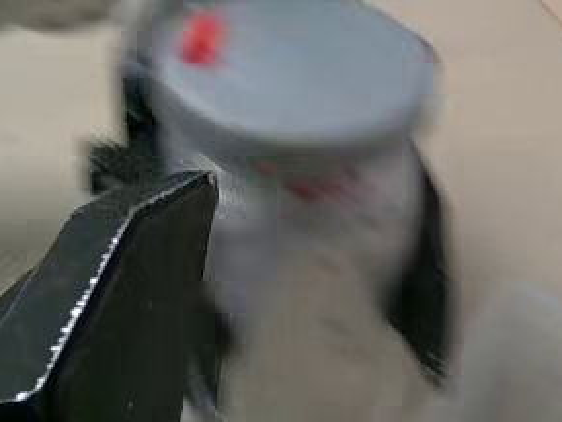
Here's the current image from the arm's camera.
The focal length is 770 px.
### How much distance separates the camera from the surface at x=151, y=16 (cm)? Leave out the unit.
18.8

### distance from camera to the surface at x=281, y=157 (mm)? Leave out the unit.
118

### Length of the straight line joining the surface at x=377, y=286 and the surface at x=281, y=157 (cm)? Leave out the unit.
3.5

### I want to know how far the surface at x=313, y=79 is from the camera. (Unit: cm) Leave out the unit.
12.7

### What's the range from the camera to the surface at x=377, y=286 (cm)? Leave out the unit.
14.0

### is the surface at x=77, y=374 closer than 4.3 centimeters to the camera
No

